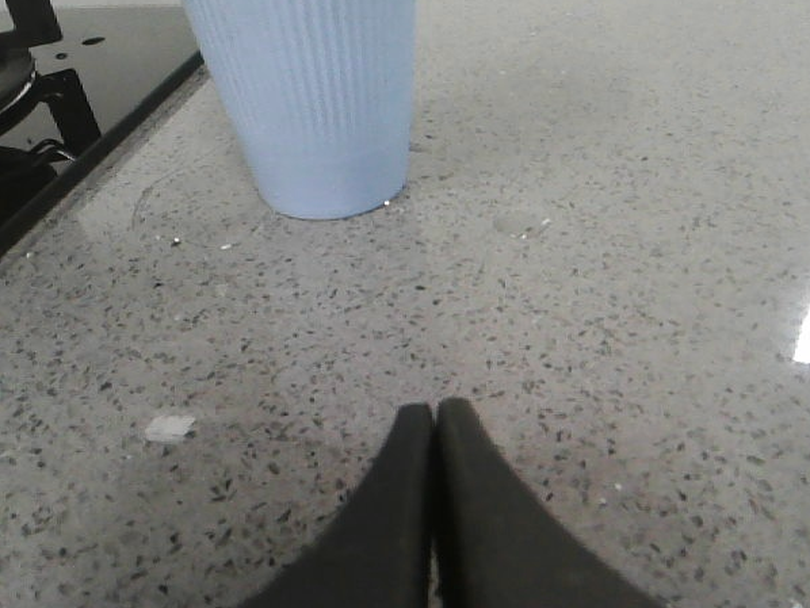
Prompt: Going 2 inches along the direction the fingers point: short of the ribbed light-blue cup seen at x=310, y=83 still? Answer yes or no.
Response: yes

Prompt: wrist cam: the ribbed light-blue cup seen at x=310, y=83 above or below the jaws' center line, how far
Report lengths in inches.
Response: Offset is 2.1 inches up.

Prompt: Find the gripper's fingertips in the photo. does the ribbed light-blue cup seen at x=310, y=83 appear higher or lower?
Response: In the photo, the ribbed light-blue cup seen at x=310, y=83 appears higher than the gripper's fingertips.

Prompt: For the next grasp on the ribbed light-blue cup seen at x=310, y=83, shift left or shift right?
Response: For the ribbed light-blue cup seen at x=310, y=83, it's left.

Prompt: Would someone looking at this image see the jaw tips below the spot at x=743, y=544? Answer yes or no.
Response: No.

